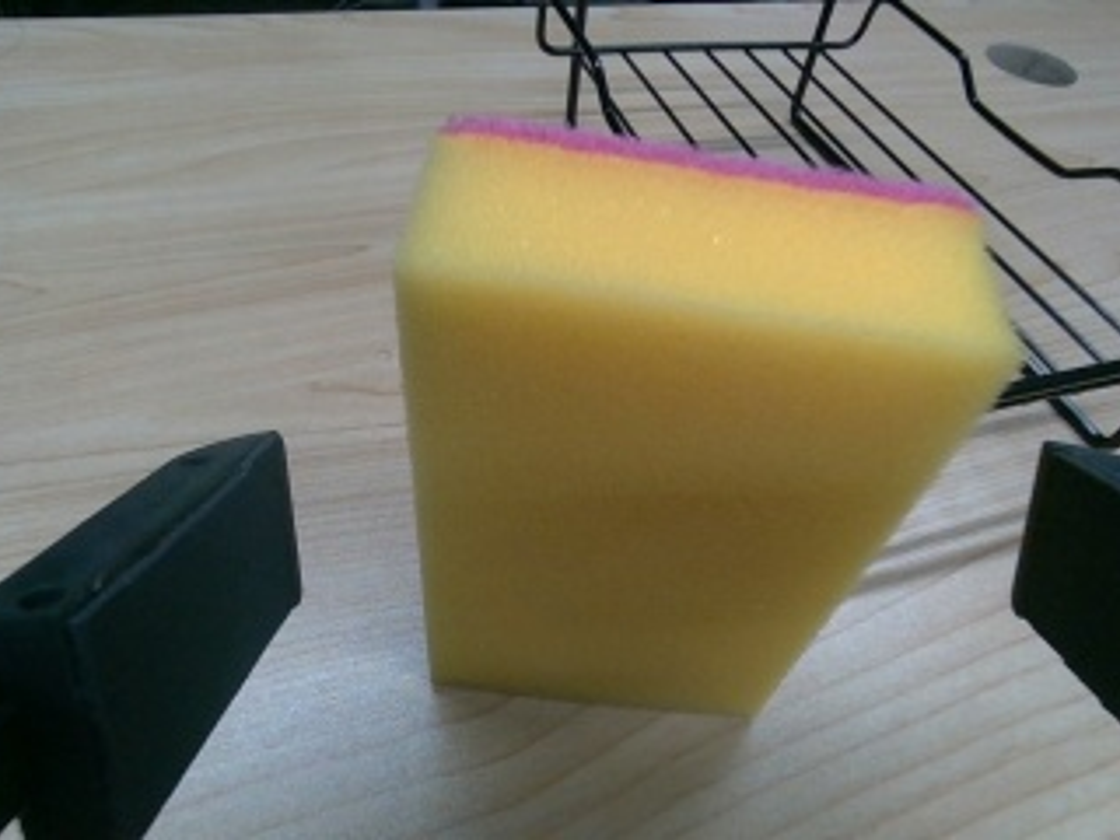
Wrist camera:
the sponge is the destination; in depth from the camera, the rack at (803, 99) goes closer
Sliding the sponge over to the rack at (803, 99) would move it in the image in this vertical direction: up.
